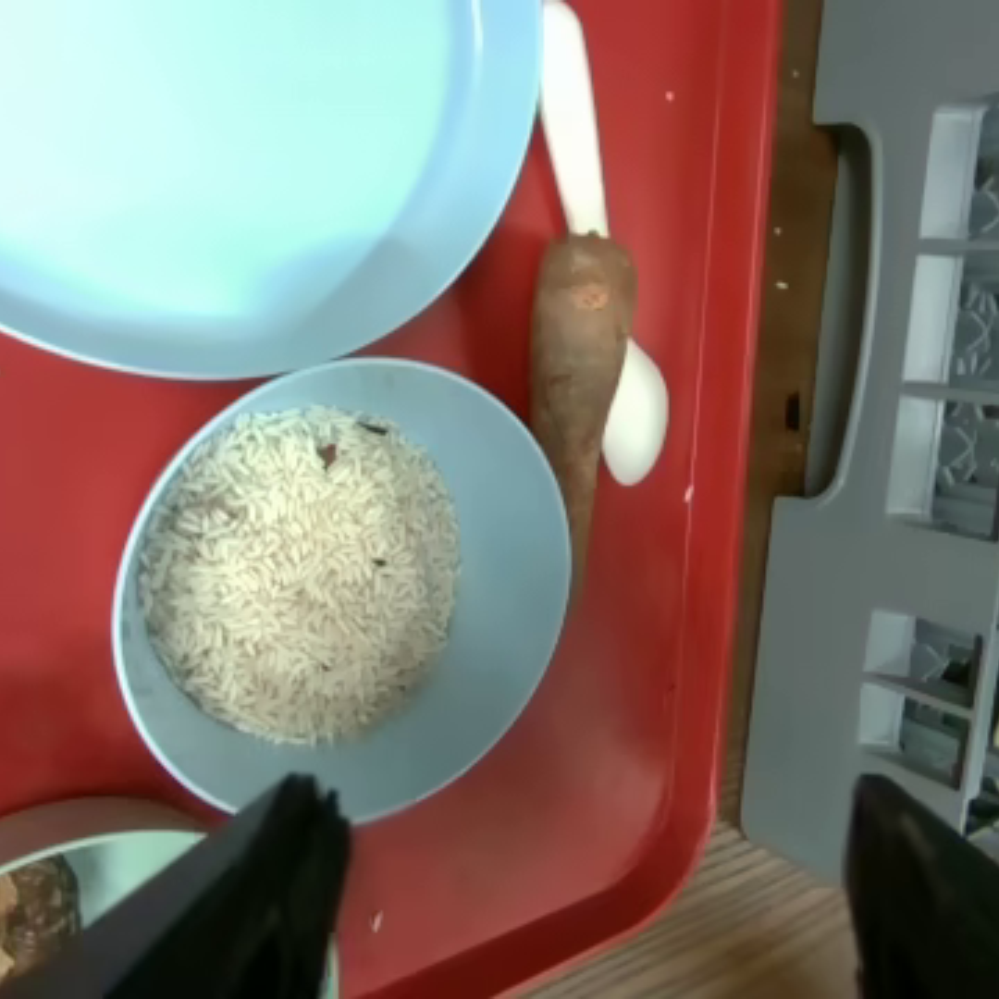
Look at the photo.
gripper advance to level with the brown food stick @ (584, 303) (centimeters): 19.5
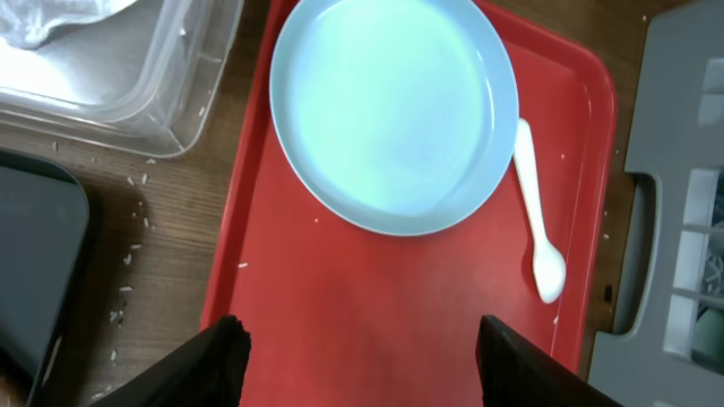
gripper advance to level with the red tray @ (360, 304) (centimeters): 13.2
